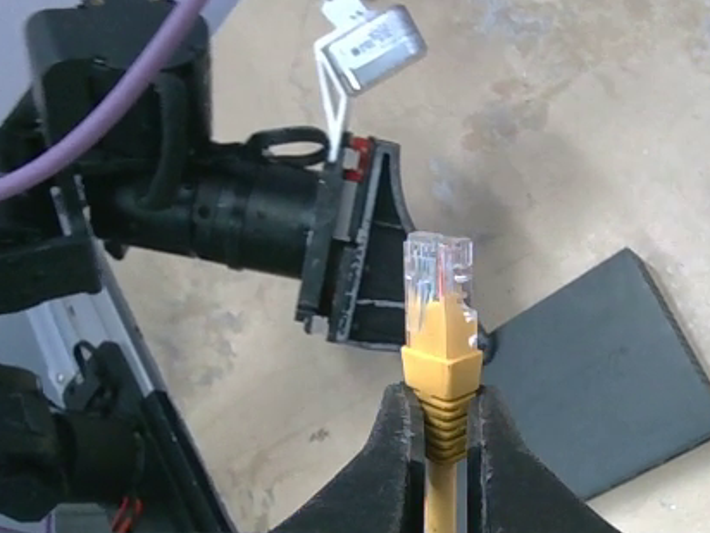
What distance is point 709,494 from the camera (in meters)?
0.327

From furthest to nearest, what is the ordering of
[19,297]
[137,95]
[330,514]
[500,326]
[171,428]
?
[171,428] > [500,326] > [19,297] > [137,95] > [330,514]

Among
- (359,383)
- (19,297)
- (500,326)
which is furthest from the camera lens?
(359,383)

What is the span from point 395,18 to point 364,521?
29.5 cm

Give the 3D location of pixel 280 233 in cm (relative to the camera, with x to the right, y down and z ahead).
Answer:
(-3.4, -1.5, 36.6)

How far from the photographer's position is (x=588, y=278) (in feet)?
1.208

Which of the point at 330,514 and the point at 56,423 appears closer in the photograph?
the point at 330,514

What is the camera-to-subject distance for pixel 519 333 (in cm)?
38.4

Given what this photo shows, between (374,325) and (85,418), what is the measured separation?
0.266m

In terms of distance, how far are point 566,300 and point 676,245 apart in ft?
0.209

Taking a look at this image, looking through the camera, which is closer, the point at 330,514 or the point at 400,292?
the point at 330,514

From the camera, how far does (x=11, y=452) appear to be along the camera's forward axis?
1.498 ft

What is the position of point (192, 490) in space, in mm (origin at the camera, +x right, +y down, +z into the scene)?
(-113, 158, 535)

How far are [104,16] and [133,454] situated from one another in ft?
1.096

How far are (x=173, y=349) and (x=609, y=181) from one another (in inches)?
14.01

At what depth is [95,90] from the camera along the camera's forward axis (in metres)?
0.313

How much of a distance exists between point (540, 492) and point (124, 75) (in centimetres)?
26.2

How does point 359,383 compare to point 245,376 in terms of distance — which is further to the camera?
point 245,376

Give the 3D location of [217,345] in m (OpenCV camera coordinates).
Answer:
(-0.098, 0.059, 0.564)

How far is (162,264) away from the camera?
628 millimetres

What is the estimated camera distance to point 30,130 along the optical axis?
374mm

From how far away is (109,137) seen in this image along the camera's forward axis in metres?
0.330

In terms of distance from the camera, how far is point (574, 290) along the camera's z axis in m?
0.371
